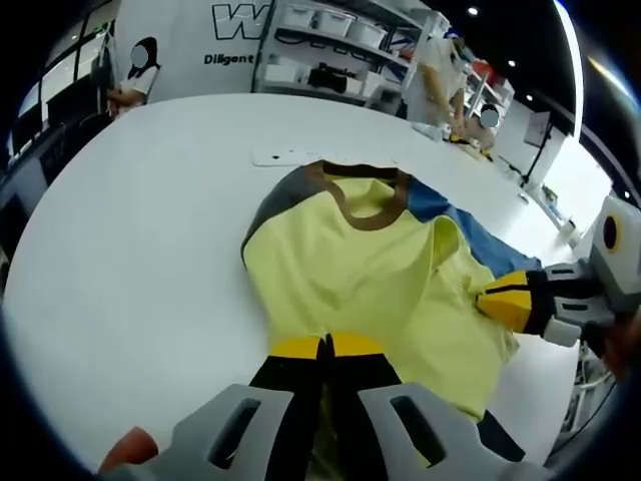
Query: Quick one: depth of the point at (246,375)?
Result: 3.9 inches
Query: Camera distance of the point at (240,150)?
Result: 10.6 inches
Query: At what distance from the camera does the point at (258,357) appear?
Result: 4.2 inches
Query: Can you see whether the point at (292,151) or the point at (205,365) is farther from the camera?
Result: the point at (292,151)
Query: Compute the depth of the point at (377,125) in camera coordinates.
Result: 23.2 inches
